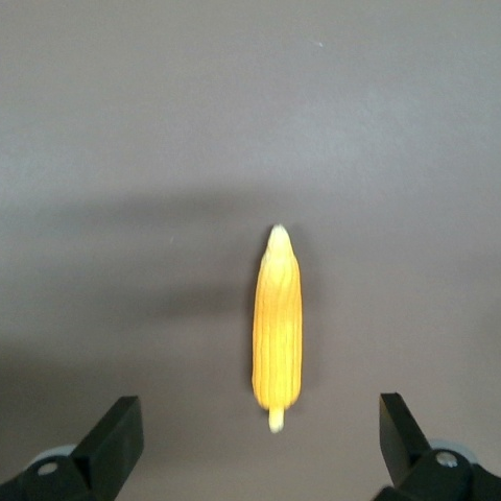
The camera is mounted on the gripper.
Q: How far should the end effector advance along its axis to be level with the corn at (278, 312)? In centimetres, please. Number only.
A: 20.8
